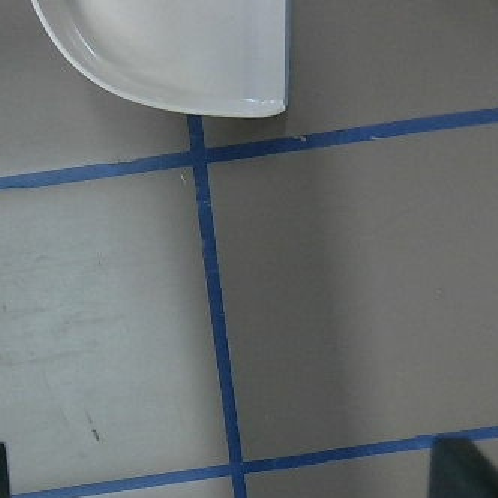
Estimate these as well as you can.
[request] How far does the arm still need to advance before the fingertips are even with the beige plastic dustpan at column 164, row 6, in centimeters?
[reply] 32.9 centimeters
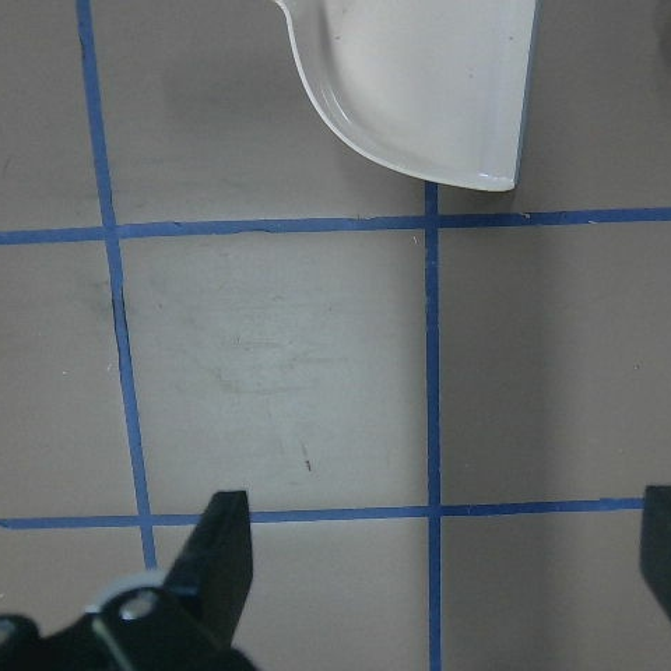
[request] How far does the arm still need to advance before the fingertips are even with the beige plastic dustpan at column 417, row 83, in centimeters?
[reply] 34.0 centimeters
